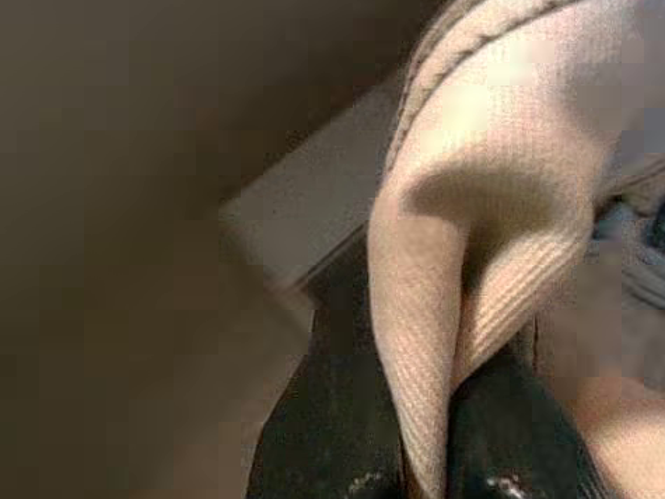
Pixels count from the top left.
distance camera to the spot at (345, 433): 59 millimeters
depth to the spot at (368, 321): 65 millimeters
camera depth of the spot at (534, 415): 61 millimeters
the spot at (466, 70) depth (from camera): 66 millimeters
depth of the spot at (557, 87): 62 millimeters
